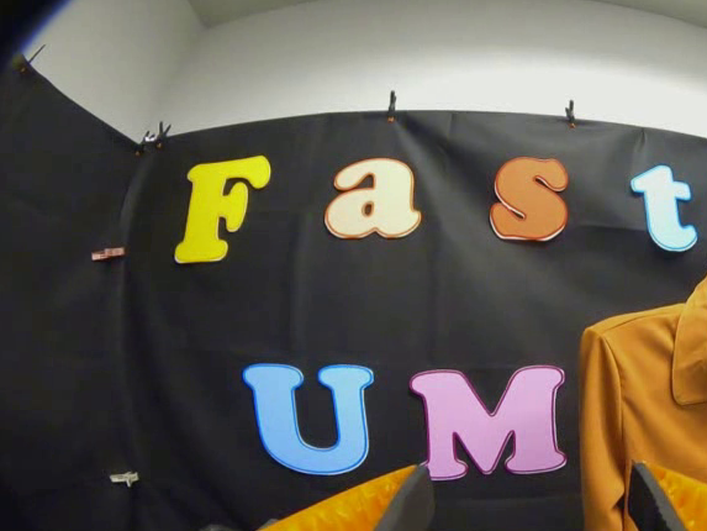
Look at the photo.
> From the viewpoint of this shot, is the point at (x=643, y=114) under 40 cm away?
no
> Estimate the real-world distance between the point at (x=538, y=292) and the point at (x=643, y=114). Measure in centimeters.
80.0
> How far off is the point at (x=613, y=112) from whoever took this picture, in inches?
39.0
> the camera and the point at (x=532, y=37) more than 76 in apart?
no
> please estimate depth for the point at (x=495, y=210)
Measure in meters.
0.951
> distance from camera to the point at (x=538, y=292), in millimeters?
879
